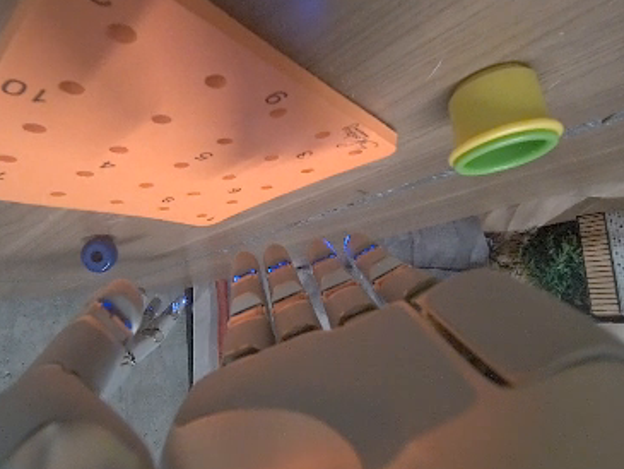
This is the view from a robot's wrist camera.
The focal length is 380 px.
Find the distance between the peg board at 137,117 and the camera. Measure in cm. Leave out the unit. Answer: 17.3
Range to point 404,74, in cm? Leave out the unit. Answer: 19.1
Estimate the distance that separates point 570,293 and the peg board at 137,117. Measure in cm. Leave out the unit. Answer: 54.3
Identify whichever of point 570,293 and point 320,218 lies farther from the camera. Answer: point 570,293
How far is point 207,184 to point 404,74, in cm? Leave out the unit. Answer: 14.9
Quick one: depth of point 207,184, in cm? Leave out the unit. Answer: 27.1
Please report the distance between the lens and point 382,69. Measure in cm. Leave out the unit. Answer: 18.3
Does the gap between the lens and point 395,105 exceed 30 centimeters? Answer: No
